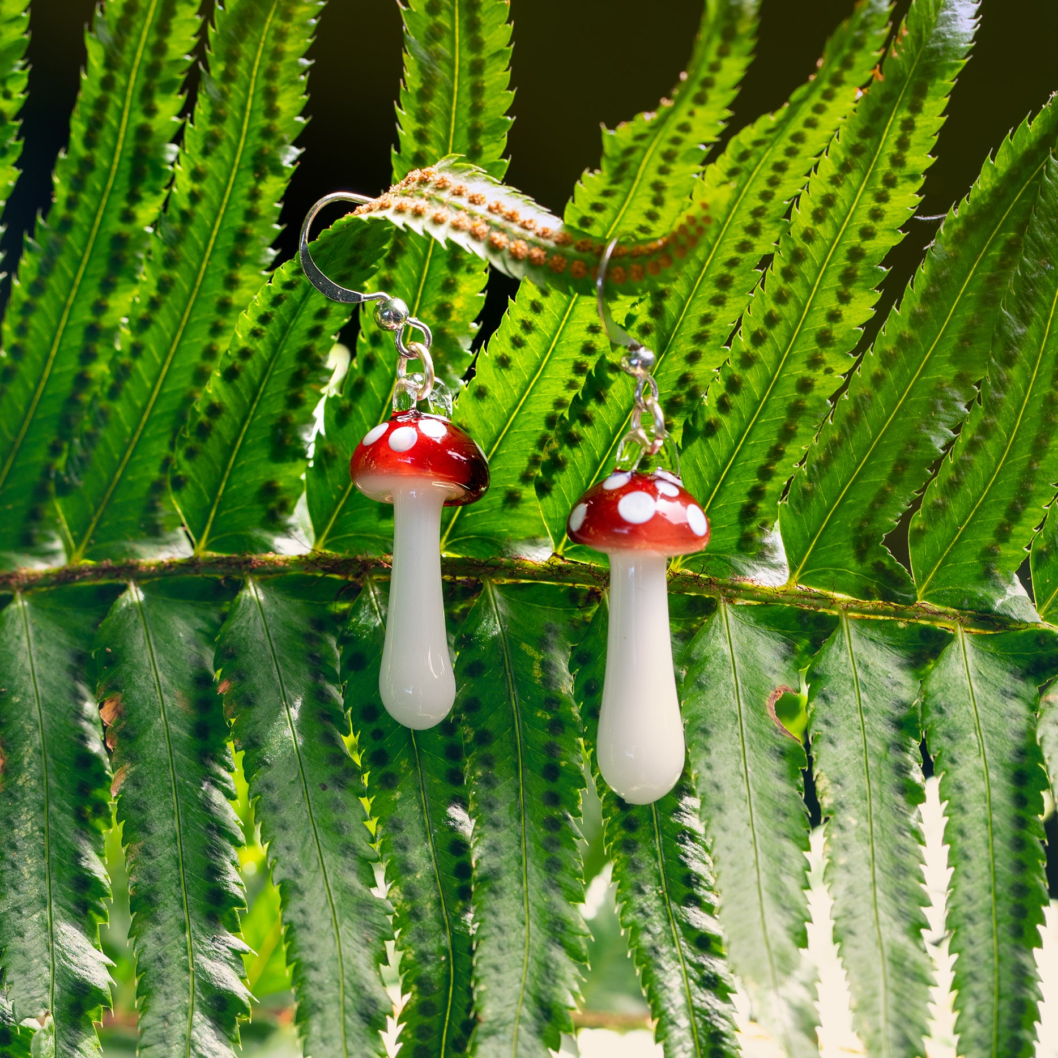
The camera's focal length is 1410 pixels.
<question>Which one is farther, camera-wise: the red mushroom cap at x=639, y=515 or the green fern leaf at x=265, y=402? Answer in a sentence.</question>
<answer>In this photo, of the red mushroom cap at x=639, y=515 and the green fern leaf at x=265, y=402, the more distant one is the green fern leaf.</answer>
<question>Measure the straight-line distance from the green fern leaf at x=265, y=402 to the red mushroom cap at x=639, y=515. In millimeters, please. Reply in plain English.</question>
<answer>Straight-line distance, the green fern leaf at x=265, y=402 to the red mushroom cap at x=639, y=515: 44 mm.</answer>
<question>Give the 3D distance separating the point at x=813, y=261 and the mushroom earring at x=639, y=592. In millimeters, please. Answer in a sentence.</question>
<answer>A string stretched from the point at x=813, y=261 to the mushroom earring at x=639, y=592 would measure 38 mm.</answer>
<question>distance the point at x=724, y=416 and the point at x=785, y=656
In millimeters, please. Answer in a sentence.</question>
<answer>The 3D distance between the point at x=724, y=416 and the point at x=785, y=656 comes to 25 mm.</answer>
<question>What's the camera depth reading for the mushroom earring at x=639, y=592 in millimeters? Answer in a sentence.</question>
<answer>The distance from the camera to the mushroom earring at x=639, y=592 is 124 mm.</answer>
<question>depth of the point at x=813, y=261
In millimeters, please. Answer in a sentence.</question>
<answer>Measured from the camera, the point at x=813, y=261 is 137 mm away.</answer>
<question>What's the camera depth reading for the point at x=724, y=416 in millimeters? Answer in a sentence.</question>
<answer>From the viewpoint of this photo, the point at x=724, y=416 is 141 mm away.</answer>
